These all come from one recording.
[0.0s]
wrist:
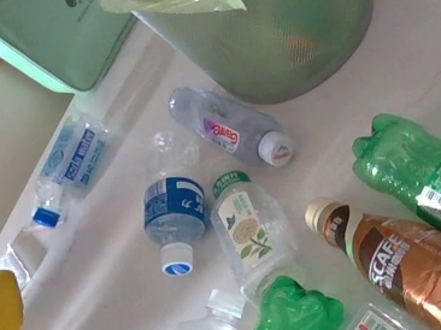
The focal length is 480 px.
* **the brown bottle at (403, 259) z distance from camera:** 315 mm
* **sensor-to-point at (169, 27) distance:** 439 mm
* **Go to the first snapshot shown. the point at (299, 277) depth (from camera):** 376 mm
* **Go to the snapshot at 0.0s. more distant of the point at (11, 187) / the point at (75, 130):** The point at (11, 187)
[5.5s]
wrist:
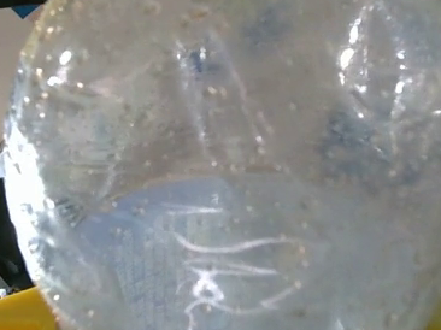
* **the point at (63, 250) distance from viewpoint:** 52 mm
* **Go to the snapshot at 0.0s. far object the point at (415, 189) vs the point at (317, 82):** The point at (317, 82)
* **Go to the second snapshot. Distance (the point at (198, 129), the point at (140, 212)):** 11 mm
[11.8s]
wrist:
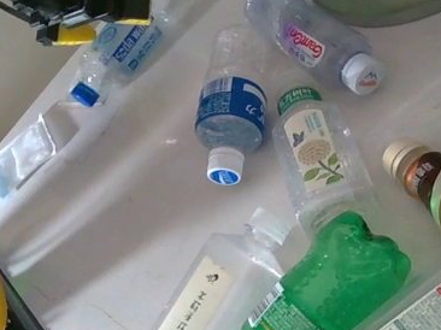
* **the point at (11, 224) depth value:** 586 mm
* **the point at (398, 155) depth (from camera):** 338 mm
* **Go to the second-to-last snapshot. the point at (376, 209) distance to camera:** 53 mm
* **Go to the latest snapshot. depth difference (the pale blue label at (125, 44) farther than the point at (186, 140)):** 83 mm
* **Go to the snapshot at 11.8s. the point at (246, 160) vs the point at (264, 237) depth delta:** 89 mm
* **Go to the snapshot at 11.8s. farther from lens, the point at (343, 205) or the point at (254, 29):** The point at (254, 29)
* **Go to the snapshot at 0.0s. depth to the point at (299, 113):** 506 mm
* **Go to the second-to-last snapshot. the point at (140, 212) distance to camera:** 50 mm
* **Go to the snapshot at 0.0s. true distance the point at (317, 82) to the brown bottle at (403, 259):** 241 mm
